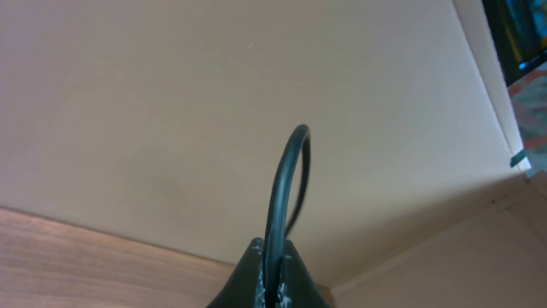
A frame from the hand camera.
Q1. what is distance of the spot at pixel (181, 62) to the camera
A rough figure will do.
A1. Approximately 0.39m.

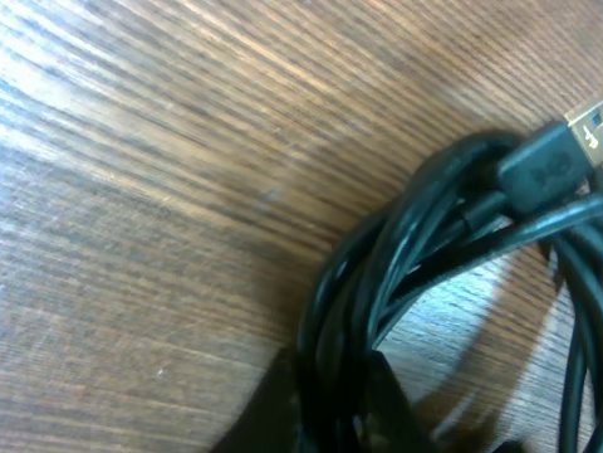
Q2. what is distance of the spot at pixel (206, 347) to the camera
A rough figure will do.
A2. Approximately 0.10m.

